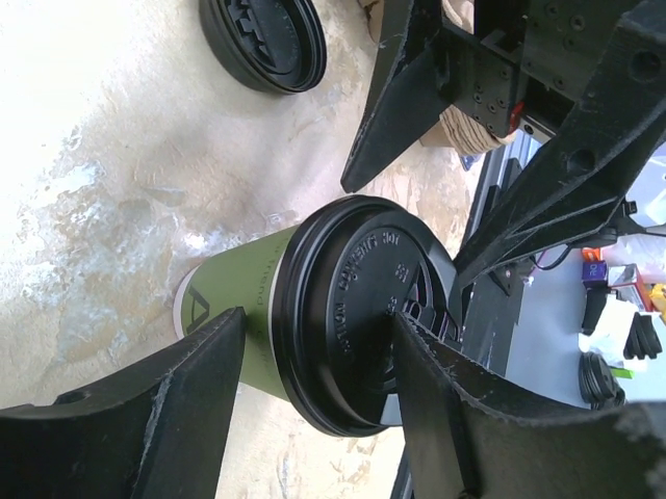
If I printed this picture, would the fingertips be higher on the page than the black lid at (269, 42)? no
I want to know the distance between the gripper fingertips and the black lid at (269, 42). 198 mm
